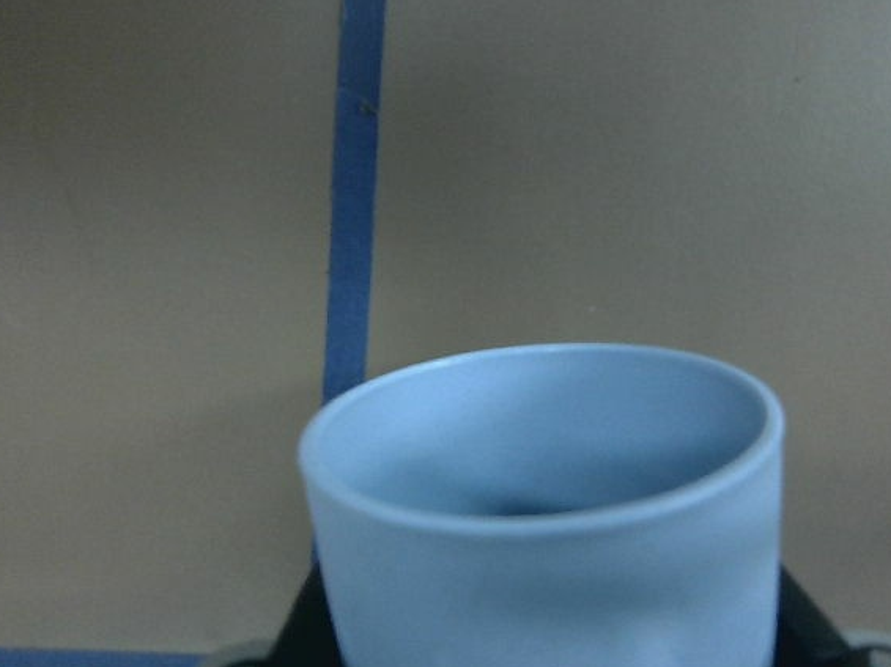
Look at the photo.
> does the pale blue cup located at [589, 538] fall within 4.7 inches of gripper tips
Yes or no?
yes
